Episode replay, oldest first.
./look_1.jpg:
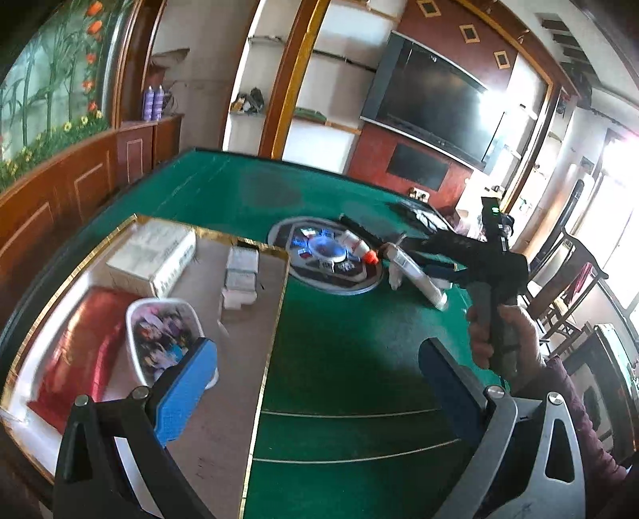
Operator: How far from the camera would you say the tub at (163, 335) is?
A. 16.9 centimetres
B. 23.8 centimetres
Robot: A
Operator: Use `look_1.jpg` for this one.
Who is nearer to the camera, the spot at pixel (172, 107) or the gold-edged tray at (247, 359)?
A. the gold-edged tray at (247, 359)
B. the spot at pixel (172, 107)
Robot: A
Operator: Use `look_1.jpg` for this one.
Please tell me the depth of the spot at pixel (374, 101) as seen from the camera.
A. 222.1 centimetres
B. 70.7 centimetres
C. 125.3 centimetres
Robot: C
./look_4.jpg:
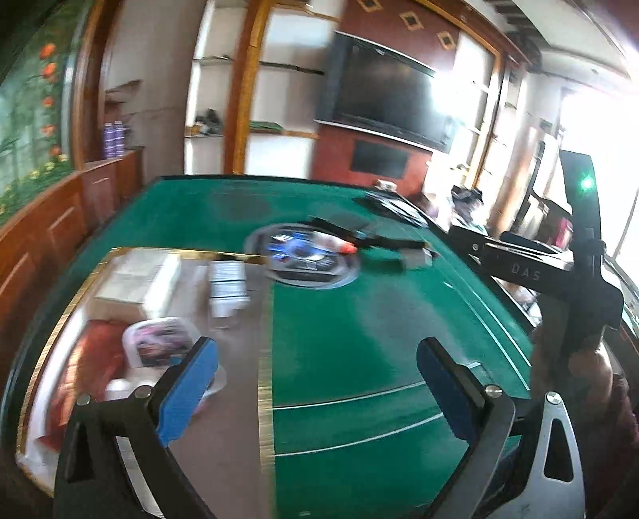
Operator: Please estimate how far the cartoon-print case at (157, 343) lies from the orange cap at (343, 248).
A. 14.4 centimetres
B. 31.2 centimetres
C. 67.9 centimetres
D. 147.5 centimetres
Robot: B
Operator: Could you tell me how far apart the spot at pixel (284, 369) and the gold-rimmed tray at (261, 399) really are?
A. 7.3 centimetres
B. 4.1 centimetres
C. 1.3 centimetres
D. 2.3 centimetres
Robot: B
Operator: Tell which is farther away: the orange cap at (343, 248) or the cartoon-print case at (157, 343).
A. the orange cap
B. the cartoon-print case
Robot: A
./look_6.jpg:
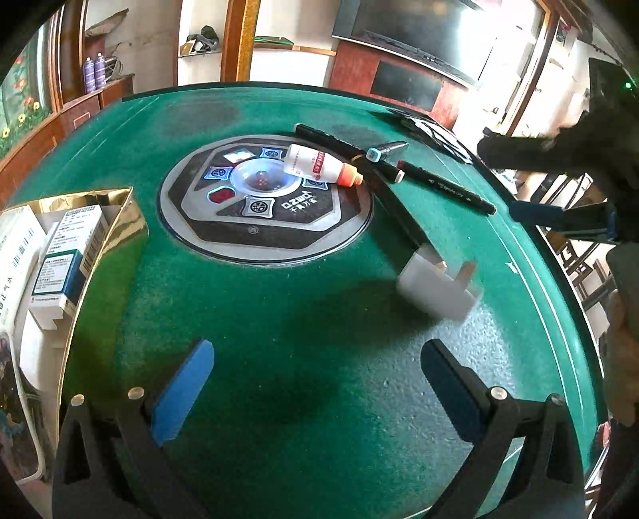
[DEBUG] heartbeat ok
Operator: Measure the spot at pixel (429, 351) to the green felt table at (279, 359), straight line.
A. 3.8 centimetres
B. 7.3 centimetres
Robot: B
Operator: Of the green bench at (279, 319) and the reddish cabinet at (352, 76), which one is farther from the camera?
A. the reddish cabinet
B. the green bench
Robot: A
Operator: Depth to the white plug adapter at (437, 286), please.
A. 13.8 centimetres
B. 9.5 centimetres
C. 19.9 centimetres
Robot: A
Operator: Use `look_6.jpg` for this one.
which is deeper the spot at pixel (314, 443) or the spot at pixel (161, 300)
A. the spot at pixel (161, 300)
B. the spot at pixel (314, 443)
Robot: A
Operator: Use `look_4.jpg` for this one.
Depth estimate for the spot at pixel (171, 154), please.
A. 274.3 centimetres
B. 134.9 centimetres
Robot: B
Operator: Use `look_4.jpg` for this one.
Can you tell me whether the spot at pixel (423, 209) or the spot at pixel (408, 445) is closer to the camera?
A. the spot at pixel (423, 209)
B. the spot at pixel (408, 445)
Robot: B
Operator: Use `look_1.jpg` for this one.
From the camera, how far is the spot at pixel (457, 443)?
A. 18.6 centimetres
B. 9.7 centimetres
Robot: A
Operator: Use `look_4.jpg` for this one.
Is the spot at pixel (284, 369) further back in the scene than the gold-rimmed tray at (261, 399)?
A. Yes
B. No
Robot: A
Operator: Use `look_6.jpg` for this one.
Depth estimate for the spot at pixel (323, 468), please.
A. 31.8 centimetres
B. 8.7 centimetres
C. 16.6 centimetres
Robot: B
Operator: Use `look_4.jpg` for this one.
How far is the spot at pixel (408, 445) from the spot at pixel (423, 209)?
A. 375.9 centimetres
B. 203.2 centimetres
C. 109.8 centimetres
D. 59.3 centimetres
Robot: B
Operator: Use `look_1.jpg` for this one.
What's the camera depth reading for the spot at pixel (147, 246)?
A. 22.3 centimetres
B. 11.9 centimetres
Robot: A
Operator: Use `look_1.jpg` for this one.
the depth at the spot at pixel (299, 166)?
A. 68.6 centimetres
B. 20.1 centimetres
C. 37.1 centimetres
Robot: A
